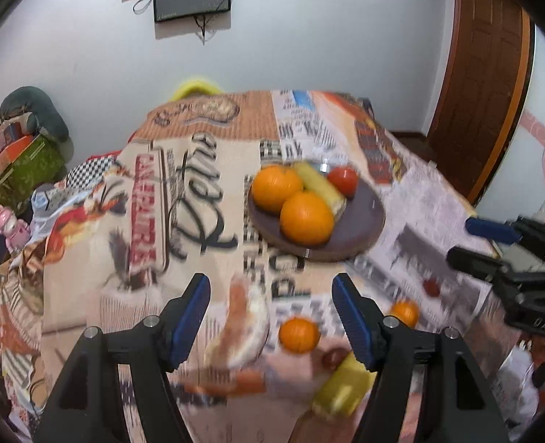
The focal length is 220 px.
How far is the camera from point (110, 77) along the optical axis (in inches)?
31.65

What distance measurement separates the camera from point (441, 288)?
0.22 metres

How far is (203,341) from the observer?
18.3 cm

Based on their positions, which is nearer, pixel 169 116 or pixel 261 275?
pixel 261 275

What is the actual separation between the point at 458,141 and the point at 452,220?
1902 millimetres

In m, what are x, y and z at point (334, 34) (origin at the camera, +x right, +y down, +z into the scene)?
(0.391, -1.179, 1.008)

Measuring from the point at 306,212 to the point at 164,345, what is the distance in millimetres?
195

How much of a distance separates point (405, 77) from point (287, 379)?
2.09 metres

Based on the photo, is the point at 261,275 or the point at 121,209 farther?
the point at 121,209

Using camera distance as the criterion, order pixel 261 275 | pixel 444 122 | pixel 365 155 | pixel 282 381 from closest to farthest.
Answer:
1. pixel 282 381
2. pixel 261 275
3. pixel 365 155
4. pixel 444 122

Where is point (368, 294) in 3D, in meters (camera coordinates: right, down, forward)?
(0.103, 0.080, 0.219)

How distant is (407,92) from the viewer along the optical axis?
1452 millimetres

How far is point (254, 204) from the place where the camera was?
11.52 inches

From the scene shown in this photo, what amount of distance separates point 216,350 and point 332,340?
109mm

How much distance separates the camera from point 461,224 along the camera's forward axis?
0.30m

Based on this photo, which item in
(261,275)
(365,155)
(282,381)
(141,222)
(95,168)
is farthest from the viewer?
(95,168)

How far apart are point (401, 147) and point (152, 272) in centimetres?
59.3

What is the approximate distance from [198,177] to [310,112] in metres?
0.34

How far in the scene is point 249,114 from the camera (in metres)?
0.51

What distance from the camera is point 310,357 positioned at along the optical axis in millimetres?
176

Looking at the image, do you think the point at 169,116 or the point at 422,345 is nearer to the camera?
the point at 422,345

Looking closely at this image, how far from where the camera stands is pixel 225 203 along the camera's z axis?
12.32 inches

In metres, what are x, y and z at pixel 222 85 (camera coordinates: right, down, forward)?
(-0.290, -0.788, 1.112)
